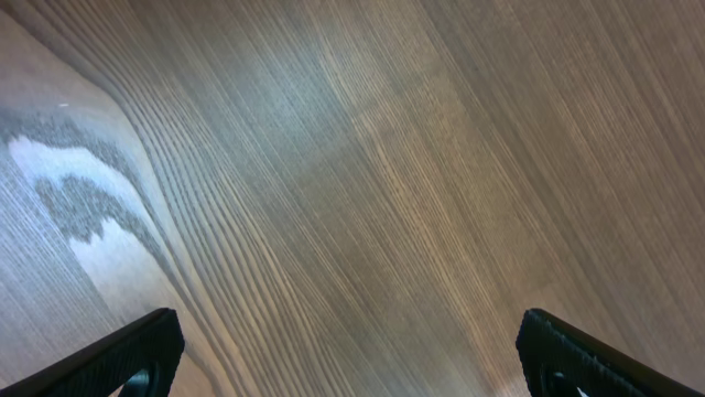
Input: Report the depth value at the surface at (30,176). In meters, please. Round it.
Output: About 0.30 m
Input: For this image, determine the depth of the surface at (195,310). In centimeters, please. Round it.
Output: About 32 cm
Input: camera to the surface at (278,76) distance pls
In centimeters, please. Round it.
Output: About 32 cm
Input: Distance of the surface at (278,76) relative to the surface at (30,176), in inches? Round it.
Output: About 9 in
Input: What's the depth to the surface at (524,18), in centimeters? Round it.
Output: About 33 cm
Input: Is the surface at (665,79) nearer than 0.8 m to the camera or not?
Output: Yes
